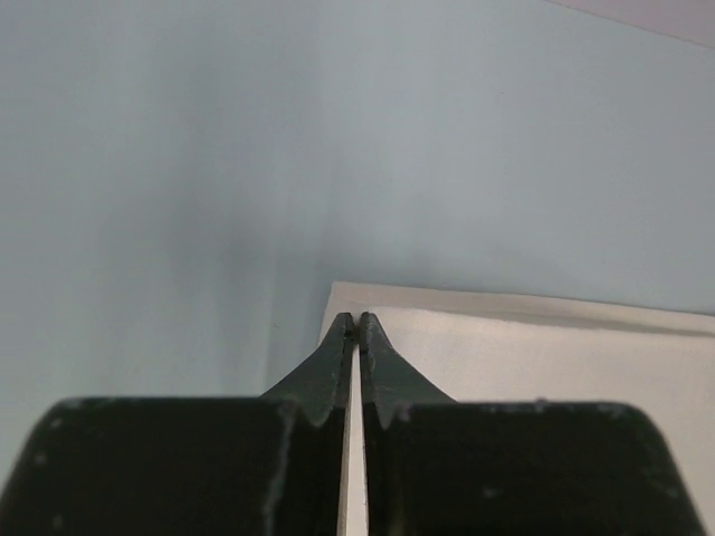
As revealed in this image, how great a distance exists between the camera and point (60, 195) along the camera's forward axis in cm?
17.8

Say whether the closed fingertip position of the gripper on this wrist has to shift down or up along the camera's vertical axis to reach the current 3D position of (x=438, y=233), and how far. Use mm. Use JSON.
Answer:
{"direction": "up", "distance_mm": 36}

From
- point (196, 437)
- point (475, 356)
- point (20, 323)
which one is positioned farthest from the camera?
point (475, 356)

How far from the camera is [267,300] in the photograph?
19.7 centimetres

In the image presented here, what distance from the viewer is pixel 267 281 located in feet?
0.644

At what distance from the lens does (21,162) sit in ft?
0.573

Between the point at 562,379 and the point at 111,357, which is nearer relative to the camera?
the point at 111,357

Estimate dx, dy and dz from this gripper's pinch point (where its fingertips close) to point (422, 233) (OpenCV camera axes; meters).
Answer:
(0.032, -0.036, 0.062)

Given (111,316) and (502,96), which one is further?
(502,96)

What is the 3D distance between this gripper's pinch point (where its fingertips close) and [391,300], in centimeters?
6.0

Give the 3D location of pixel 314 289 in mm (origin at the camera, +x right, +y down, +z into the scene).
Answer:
(-22, 8, 201)

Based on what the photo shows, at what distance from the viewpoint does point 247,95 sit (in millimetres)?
192

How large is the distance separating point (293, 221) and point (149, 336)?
0.080 m

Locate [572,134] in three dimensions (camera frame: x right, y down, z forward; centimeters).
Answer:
(11.0, -7.2, 22.7)

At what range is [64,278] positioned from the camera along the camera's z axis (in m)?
0.179

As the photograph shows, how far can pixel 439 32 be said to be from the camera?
20.9 centimetres

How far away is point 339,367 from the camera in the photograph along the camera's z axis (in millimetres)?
96

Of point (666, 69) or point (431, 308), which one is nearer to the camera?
point (431, 308)

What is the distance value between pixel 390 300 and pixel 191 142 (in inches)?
4.46

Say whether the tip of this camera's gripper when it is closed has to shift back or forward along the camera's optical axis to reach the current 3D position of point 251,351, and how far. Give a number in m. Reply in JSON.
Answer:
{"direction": "forward", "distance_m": 0.046}

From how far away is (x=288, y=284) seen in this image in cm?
19.8

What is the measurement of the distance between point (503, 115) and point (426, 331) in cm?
11.4

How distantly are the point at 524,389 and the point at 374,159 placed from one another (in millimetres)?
139

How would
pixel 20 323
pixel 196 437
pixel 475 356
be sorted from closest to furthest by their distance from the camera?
1. pixel 196 437
2. pixel 20 323
3. pixel 475 356

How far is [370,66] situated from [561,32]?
10.5cm

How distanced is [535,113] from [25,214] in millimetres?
237

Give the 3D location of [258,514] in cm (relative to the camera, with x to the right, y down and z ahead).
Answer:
(-0.8, 1.8, 3.2)
